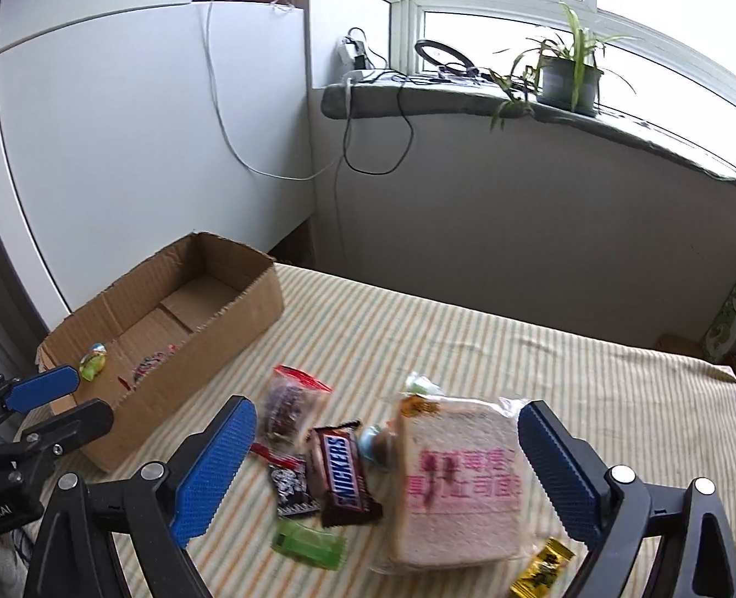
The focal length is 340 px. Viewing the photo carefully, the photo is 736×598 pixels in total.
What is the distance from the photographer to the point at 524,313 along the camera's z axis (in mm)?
752

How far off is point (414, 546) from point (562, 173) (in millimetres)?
648

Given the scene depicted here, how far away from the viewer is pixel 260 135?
0.573 meters

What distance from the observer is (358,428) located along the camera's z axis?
9.53 inches

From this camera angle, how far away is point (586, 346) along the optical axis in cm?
30.3

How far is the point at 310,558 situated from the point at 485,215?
0.659 meters

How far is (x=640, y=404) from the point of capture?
239 mm

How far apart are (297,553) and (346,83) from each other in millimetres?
771

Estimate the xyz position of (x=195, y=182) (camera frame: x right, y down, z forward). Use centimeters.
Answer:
(-27.6, -18.7, 46.9)

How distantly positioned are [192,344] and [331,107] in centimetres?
60.5

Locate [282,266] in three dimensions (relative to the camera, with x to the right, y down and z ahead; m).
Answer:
(-0.110, -0.042, 0.426)

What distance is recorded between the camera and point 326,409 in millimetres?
267

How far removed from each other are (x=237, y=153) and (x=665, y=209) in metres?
0.842

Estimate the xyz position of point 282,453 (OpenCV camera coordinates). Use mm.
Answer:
(-65, 113, 227)

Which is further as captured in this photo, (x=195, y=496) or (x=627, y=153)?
(x=627, y=153)

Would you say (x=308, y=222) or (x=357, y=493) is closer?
(x=357, y=493)

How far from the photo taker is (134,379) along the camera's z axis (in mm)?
239

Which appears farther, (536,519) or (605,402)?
(605,402)

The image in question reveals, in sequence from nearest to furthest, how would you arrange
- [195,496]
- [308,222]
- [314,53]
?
[195,496] < [314,53] < [308,222]

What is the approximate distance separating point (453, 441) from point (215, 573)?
18.7 cm

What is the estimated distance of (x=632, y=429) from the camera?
0.222m

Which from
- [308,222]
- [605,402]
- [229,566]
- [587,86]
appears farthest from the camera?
[308,222]

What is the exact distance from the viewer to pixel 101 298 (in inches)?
11.81
